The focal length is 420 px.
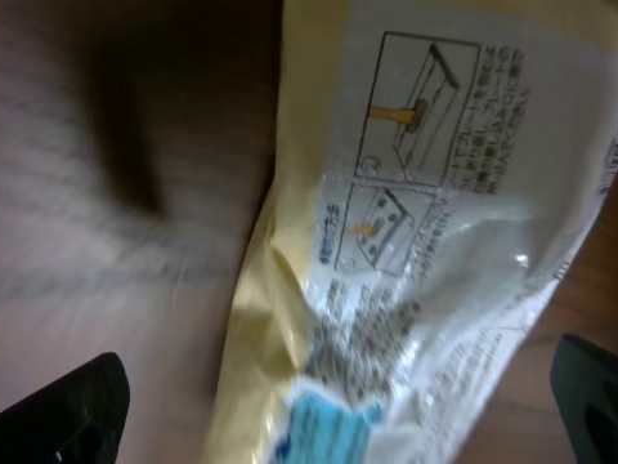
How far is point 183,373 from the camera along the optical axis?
0.15m

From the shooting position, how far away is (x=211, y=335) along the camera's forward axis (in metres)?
0.15

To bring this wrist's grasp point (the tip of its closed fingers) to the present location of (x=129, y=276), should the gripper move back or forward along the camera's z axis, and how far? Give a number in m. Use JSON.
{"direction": "forward", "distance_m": 0.039}

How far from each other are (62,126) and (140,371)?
0.09 meters

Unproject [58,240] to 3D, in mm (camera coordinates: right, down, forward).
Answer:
(-72, 2, 124)

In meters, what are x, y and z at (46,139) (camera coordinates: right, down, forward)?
(-0.069, -0.024, 0.113)

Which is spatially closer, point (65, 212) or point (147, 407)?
point (65, 212)

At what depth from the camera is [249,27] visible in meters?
0.11

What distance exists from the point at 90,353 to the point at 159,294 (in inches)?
1.21

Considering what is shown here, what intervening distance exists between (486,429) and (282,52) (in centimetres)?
21.5

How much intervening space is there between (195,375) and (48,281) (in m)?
0.06

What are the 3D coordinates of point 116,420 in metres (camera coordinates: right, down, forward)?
(-0.043, 0.042, 0.095)

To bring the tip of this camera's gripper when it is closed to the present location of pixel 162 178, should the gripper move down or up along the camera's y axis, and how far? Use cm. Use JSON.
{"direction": "up", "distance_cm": 5.0}

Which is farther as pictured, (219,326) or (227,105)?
(219,326)

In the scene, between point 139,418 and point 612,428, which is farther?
point 139,418

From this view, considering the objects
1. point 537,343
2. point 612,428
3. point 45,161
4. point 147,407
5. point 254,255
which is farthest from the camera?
point 537,343

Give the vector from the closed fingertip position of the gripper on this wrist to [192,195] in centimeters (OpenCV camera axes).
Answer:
(-3.9, -4.6, 3.4)

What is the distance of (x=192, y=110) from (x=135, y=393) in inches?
4.05

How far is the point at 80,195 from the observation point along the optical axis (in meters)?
0.12

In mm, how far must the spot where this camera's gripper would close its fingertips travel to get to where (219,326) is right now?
66

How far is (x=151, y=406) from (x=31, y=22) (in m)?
0.13

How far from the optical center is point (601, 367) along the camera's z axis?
75 mm

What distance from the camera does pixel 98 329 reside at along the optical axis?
139mm

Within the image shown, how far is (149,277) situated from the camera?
136mm

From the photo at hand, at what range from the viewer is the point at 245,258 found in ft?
0.46

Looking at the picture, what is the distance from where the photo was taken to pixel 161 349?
0.485ft

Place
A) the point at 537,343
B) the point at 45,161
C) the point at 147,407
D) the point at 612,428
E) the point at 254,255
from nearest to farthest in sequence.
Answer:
the point at 612,428
the point at 45,161
the point at 254,255
the point at 147,407
the point at 537,343
